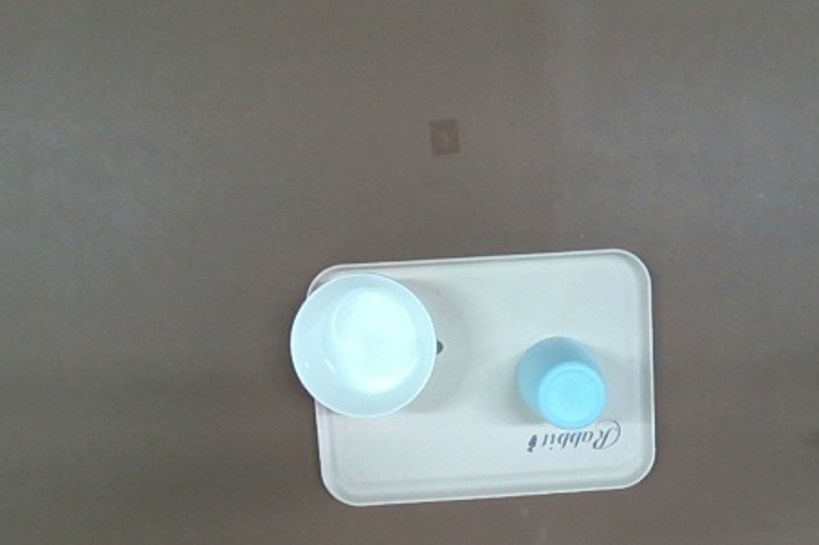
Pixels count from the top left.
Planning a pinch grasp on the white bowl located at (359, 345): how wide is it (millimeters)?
119 mm
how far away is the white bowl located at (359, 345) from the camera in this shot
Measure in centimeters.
61.6 cm
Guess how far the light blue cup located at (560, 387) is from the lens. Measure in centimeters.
55.0 cm
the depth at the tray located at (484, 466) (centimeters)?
64.8 cm
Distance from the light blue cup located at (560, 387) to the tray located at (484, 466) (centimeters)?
14.0 cm
